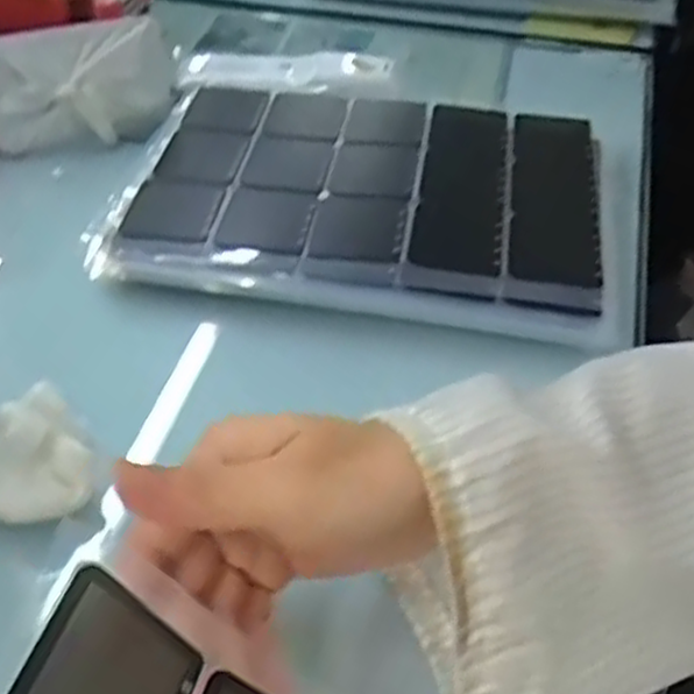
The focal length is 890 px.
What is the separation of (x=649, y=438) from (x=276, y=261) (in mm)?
221

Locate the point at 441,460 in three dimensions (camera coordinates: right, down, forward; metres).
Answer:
(0.031, 0.037, 0.290)

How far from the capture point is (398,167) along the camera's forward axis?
0.531 m

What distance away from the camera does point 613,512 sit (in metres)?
0.304

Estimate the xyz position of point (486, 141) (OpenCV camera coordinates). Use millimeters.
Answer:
(87, -129, 564)

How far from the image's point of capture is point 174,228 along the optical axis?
1.610 feet

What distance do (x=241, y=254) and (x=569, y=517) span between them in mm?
242

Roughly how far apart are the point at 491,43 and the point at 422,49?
5.9 centimetres

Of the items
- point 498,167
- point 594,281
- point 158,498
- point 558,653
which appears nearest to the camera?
point 158,498

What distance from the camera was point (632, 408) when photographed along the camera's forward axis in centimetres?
33.7

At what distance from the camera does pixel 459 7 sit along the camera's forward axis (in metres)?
0.743

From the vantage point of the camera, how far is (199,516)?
271 millimetres

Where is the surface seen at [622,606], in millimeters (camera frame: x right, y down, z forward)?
(96, 90, 310)

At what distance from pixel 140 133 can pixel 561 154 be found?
0.272m

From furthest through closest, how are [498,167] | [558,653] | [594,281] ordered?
[498,167], [594,281], [558,653]

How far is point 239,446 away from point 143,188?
276mm

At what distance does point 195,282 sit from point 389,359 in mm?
110

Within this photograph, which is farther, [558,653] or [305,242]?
[305,242]

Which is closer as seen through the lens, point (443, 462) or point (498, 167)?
point (443, 462)

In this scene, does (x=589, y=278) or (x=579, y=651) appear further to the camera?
(x=589, y=278)

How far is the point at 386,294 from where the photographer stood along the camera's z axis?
0.454m

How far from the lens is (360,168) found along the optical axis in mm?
528

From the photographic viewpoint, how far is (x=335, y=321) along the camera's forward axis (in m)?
0.464
